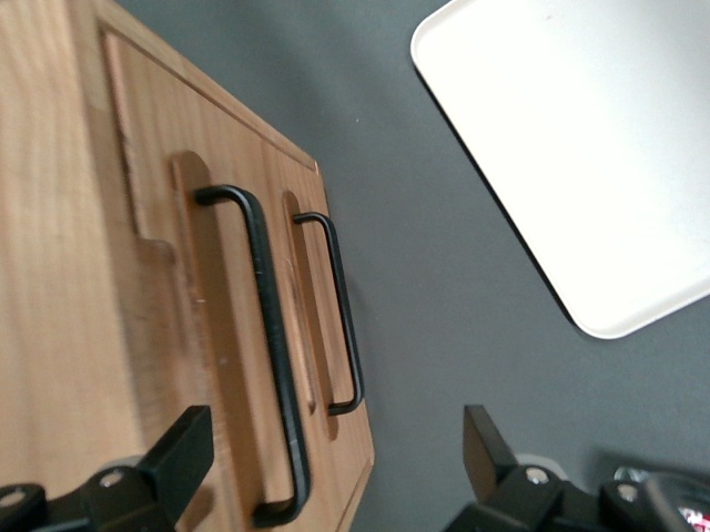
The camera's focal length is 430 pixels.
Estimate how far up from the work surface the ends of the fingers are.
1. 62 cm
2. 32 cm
2.
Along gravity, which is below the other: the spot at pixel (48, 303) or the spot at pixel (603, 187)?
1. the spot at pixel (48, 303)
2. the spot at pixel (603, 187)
2.
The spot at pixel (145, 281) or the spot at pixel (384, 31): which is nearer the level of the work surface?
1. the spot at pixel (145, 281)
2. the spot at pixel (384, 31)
2.
